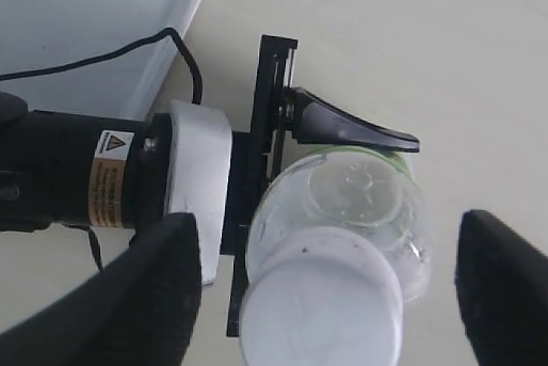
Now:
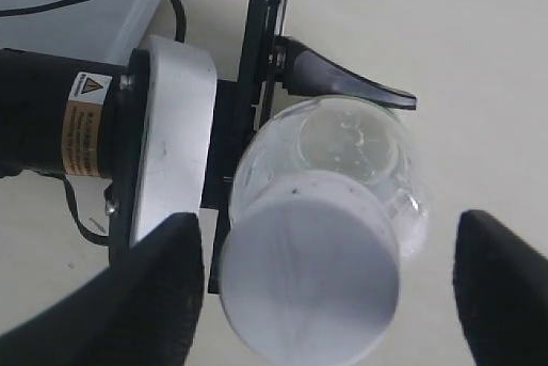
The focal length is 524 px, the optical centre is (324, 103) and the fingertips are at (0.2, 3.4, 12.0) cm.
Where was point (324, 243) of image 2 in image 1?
[331, 298]
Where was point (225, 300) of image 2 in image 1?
[244, 347]
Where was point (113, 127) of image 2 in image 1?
[137, 184]
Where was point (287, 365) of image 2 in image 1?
out of view
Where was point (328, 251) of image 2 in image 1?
[335, 305]
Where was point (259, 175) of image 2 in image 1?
[273, 228]
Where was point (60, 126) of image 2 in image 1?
[86, 182]
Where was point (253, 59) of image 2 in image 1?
[264, 110]
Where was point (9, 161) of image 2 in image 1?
[39, 216]
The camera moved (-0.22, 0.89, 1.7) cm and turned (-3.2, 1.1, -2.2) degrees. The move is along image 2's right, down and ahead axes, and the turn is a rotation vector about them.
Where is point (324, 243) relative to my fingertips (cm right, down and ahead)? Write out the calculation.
Same point in image 1: (331, 298)
Lens distortion: small, but the shift is too small to rely on once the turn is undone
Depth: about 10.8 cm
Right of the camera = (x - centre x) * depth / focal length = (324 - 324) * 10.8 / 524 = 0.0 cm
Down from the camera = (y - centre y) * depth / focal length = (243 - 103) * 10.8 / 524 = 2.9 cm
From the fingertips = (right, down, depth) - fingertips = (0.0, 2.9, 10.8) - (0.2, 3.4, 12.0) = (-0.2, -0.5, -1.2) cm
Would the fingertips close on that exact spot? yes
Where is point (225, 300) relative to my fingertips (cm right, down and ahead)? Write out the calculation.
Same point in image 1: (244, 347)
Lens distortion: small, but the shift is too small to rely on once the turn is undone
Depth: about 11.1 cm
Right of the camera = (x - centre x) * depth / focal length = (225 - 324) * 11.1 / 524 = -2.1 cm
Down from the camera = (y - centre y) * depth / focal length = (300 - 103) * 11.1 / 524 = 4.2 cm
From the fingertips = (right, down, depth) - fingertips = (-2.1, 4.2, 11.1) - (0.2, 3.4, 12.0) = (-2.3, 0.8, -0.9) cm
Would the fingertips close on that exact spot? maybe
